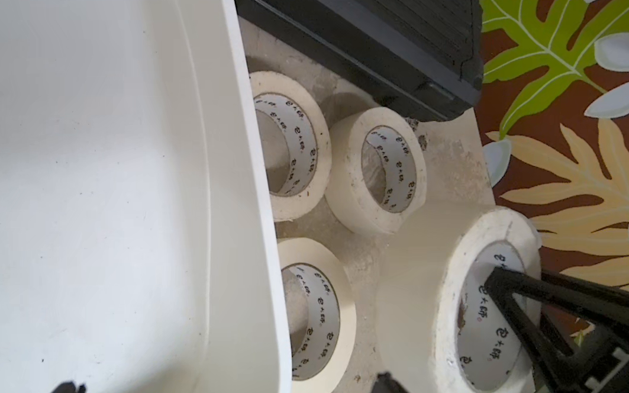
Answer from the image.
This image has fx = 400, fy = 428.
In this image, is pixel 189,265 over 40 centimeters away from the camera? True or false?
false
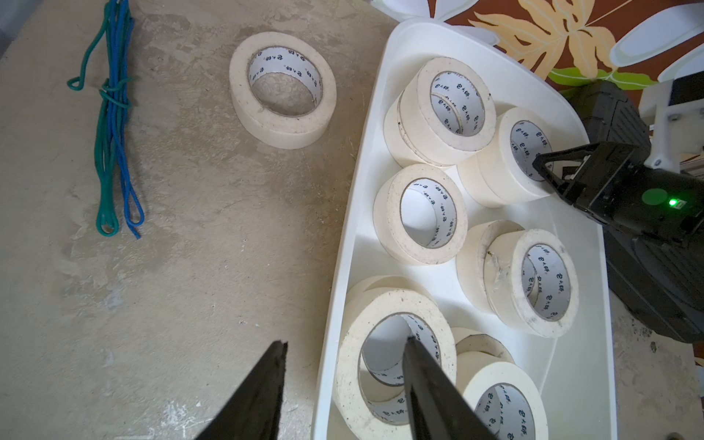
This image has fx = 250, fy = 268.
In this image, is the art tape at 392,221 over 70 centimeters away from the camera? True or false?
false
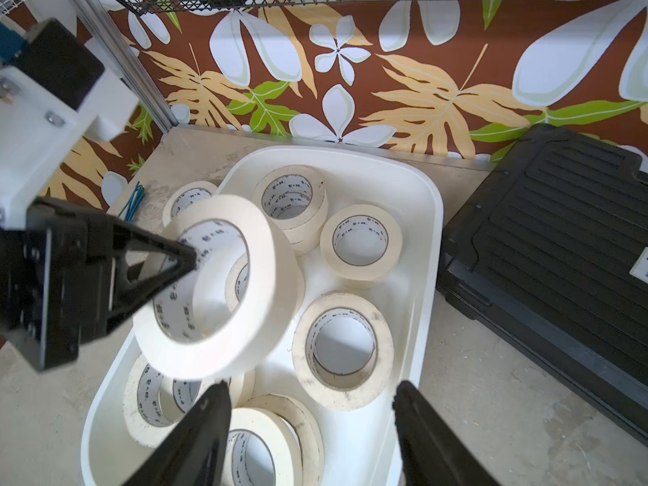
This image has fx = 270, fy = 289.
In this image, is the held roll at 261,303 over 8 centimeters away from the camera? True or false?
true
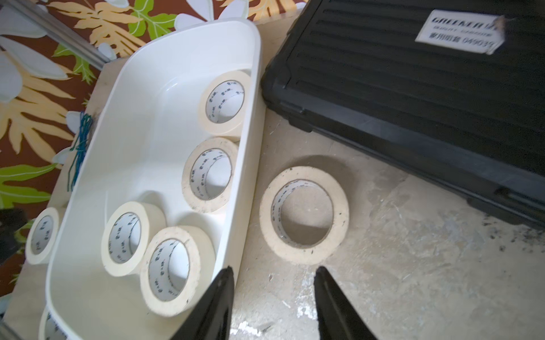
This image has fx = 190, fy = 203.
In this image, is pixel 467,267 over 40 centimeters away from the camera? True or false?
false
